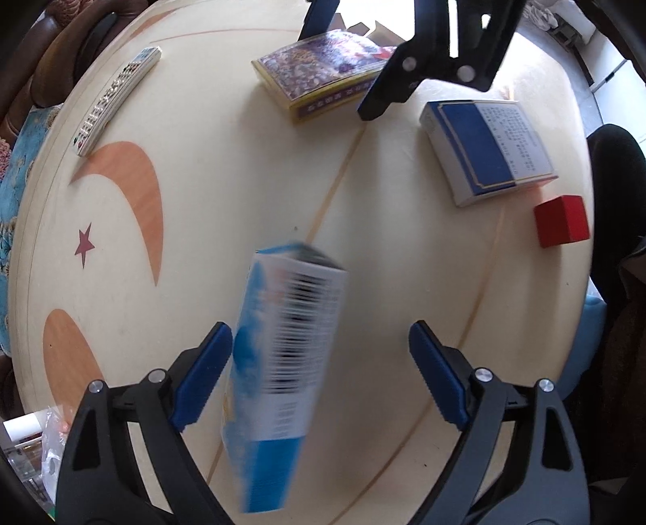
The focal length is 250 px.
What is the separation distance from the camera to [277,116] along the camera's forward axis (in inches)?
5.45

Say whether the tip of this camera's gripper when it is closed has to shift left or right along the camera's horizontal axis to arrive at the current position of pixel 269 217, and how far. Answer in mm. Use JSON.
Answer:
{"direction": "left", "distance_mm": 29}

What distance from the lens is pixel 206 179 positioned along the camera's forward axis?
0.137 meters

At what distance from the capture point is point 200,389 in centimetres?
7.1

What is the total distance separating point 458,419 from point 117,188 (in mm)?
250

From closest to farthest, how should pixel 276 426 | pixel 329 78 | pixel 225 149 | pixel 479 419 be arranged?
pixel 479 419, pixel 276 426, pixel 329 78, pixel 225 149

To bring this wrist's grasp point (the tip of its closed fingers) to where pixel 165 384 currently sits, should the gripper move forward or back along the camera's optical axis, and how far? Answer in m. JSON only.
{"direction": "back", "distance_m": 0.071}

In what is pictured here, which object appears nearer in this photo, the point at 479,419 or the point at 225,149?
the point at 479,419

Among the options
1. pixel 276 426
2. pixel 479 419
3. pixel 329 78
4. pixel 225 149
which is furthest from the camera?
pixel 225 149

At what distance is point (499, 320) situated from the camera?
11.8cm

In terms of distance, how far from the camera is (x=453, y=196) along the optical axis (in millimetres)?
126

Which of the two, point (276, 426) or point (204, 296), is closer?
point (276, 426)

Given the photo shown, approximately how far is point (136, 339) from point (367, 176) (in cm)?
18.5

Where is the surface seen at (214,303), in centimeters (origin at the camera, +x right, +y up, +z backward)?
(-6.2, -2.4, -13.0)

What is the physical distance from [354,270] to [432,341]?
54 millimetres

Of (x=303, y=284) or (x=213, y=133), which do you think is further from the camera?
(x=213, y=133)

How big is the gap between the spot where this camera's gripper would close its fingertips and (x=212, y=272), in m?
0.068

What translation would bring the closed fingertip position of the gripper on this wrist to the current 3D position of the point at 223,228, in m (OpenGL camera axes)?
(-0.057, 0.053, -0.003)

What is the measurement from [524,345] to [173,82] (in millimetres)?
348

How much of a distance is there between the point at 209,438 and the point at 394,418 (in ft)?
0.396

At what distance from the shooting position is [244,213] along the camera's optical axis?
0.133 meters

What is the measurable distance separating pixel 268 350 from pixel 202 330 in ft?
0.205

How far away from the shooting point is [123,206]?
0.142 metres

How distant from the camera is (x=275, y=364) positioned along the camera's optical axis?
0.091 m

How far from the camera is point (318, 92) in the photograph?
0.382 feet

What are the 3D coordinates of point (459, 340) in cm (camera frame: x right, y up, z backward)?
(7.6, -4.5, -11.9)

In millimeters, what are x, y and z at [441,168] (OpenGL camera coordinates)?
(71, 54, -129)
